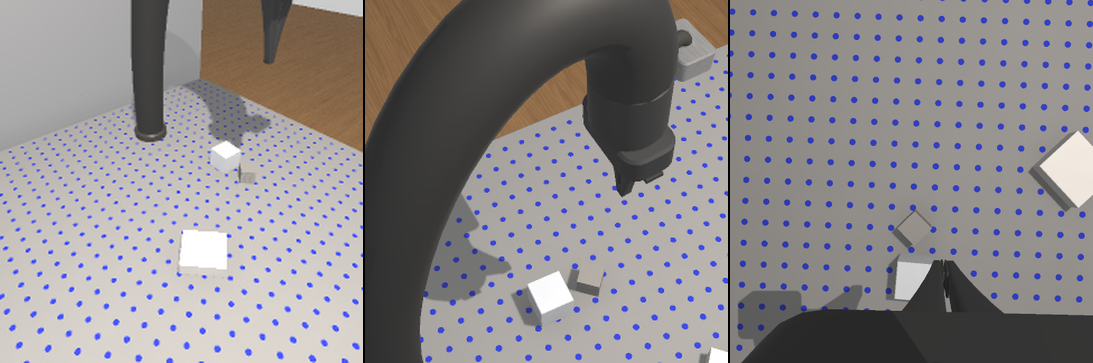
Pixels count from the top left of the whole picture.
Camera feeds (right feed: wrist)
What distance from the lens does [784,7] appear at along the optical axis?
0.453 m

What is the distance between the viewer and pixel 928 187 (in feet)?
1.447

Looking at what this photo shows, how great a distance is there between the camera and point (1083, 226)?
0.429 meters

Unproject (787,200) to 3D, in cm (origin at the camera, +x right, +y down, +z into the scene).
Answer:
(-18.0, 2.8, 45.2)

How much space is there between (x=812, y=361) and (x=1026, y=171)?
0.428m

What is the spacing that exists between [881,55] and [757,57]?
182mm

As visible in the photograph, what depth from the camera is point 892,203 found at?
444 mm

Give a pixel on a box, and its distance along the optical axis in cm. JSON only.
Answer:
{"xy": [1074, 169], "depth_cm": 40.1}

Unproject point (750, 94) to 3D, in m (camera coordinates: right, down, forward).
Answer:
(-0.235, -0.128, 0.455)

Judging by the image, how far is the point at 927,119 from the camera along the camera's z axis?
44.1 cm

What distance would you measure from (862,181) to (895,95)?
5.33 inches

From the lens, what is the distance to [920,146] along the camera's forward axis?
44.2 cm

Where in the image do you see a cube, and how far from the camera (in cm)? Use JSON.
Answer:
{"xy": [914, 227], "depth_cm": 40.9}

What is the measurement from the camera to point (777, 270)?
452 mm

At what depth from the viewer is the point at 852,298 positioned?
446 mm

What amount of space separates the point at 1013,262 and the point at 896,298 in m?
0.176
